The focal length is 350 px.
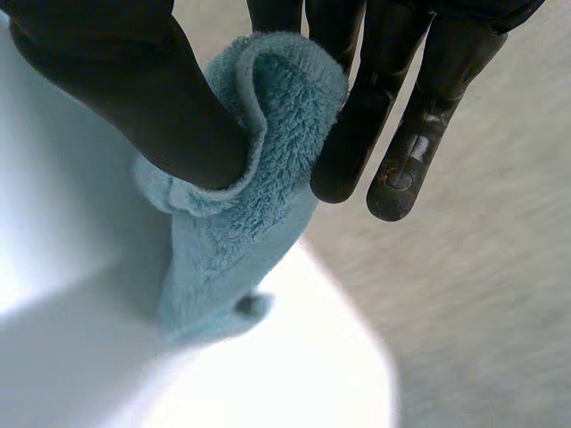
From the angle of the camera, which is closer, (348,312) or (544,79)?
(544,79)

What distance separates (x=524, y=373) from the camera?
0.610 m

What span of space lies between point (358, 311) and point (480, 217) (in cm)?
27.7

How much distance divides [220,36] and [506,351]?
2.516 feet

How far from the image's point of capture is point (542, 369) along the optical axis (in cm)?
60.0

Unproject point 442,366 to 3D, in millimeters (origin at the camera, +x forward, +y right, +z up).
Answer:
(649, 299, -290)

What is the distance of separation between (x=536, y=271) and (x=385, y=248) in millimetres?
243

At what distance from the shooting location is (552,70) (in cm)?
51.8

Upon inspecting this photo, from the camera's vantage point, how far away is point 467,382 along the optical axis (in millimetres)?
641

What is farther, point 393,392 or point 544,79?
point 393,392

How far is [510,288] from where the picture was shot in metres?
0.591

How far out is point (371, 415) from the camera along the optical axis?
1.815 feet

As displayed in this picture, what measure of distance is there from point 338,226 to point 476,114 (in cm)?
29.3

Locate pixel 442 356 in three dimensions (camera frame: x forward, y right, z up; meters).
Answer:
(0.645, 0.297, -0.269)

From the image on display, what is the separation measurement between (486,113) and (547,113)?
0.083 m

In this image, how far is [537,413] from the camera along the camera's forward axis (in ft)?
2.020

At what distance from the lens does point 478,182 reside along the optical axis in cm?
57.5

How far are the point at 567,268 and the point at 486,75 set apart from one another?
1.105 feet

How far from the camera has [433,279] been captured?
62.5 cm

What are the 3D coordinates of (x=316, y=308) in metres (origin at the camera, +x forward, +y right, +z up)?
(0.615, 0.059, -0.171)
